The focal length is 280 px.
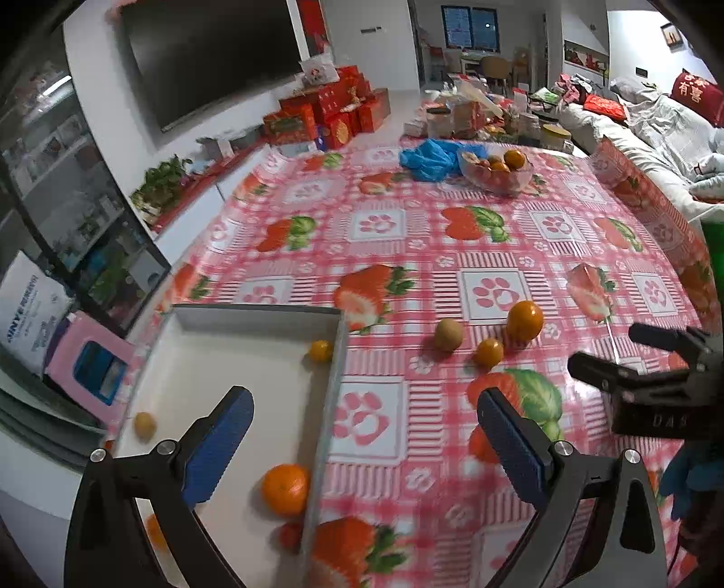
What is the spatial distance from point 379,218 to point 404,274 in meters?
0.114

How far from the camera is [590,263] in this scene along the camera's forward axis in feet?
0.853

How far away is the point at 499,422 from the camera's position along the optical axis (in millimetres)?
89

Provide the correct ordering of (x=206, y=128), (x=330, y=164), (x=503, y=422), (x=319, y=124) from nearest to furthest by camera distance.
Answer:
1. (x=503, y=422)
2. (x=330, y=164)
3. (x=206, y=128)
4. (x=319, y=124)

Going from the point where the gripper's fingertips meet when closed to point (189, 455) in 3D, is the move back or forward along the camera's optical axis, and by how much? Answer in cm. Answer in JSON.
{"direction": "back", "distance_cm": 6.9}

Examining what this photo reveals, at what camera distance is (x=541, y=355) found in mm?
210

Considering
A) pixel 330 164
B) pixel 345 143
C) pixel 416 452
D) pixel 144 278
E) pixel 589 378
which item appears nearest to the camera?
pixel 589 378

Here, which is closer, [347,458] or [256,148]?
[347,458]

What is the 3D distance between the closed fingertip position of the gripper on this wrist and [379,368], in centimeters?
10.3

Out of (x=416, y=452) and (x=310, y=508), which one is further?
(x=416, y=452)

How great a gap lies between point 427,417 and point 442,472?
46 millimetres

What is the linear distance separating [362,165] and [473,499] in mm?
538

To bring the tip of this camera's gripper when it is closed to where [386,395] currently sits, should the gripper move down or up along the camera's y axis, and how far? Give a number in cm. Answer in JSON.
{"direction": "down", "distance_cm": 3.5}

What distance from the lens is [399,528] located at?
5.86 inches

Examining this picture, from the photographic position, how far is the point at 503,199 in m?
0.361

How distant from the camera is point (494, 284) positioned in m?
0.266

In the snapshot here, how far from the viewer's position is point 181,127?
1272 mm

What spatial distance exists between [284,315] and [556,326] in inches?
10.25

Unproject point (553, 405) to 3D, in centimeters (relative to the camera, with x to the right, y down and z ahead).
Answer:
(15.5, 7.9, 18.0)

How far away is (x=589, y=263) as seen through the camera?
0.260 meters

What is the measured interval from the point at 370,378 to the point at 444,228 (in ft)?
0.698

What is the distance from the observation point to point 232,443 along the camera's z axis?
87mm

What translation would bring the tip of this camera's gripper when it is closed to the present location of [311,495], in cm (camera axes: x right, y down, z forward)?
(-3.2, 8.2, 1.3)

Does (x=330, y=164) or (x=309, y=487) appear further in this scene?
(x=330, y=164)

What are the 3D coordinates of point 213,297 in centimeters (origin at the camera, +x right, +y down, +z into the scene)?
(-19.2, -1.4, 31.8)

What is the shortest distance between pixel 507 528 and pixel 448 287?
8.93 inches

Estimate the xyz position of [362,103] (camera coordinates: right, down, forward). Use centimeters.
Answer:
(-2.2, -202.8, 220.5)
